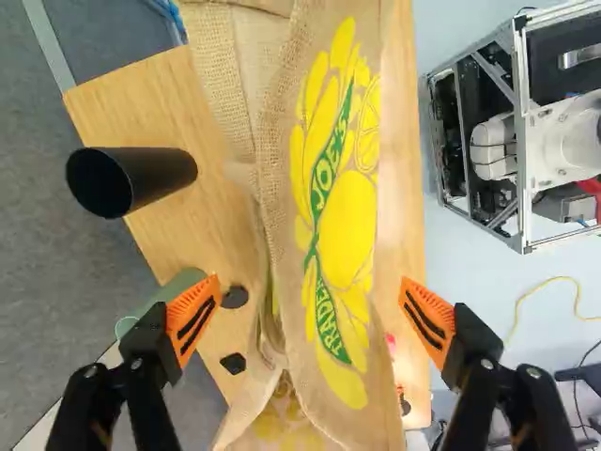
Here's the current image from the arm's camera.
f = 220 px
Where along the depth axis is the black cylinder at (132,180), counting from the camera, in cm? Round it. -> Approx. 27 cm.
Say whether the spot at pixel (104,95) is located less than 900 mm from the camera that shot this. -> Yes.
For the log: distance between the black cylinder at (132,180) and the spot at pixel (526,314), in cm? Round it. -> Approx. 189 cm.
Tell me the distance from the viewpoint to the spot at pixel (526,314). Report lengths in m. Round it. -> Approx. 1.29 m.
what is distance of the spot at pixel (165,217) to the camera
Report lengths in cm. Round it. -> Approx. 46 cm.
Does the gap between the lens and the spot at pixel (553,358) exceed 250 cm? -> No.
